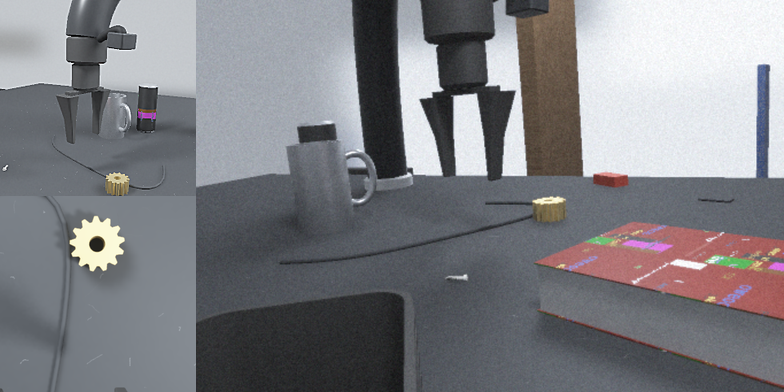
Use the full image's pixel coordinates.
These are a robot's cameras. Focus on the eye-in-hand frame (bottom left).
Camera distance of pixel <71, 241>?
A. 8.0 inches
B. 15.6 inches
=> A
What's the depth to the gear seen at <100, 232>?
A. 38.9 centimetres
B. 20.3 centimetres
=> B
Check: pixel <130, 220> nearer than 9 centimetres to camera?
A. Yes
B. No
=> B
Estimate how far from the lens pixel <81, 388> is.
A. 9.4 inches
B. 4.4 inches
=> A
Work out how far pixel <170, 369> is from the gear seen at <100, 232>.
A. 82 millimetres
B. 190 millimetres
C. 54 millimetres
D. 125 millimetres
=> D
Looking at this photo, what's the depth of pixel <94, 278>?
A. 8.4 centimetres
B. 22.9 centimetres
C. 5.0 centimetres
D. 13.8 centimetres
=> B
